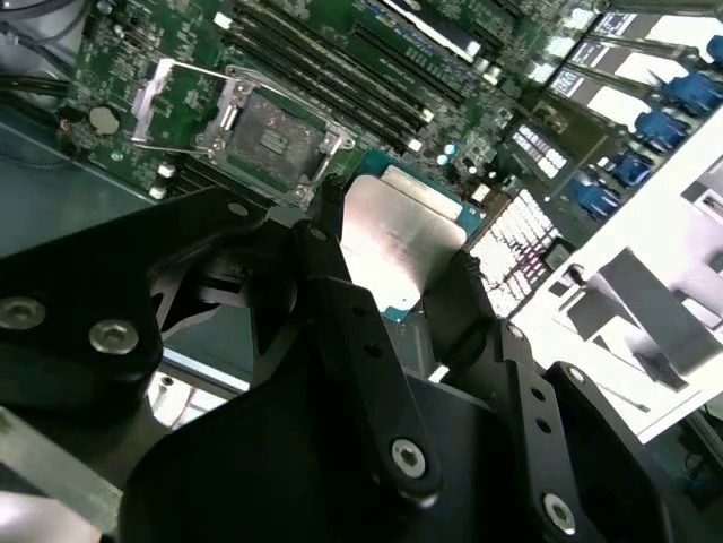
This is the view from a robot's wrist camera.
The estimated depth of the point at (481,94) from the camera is 31.4 centimetres.
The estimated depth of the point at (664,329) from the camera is 31.5 centimetres.
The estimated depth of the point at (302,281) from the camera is 9.5 centimetres.
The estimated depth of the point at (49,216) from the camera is 28.1 centimetres.
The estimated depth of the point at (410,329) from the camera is 33.8 centimetres.
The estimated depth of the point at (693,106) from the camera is 20.1 centimetres.
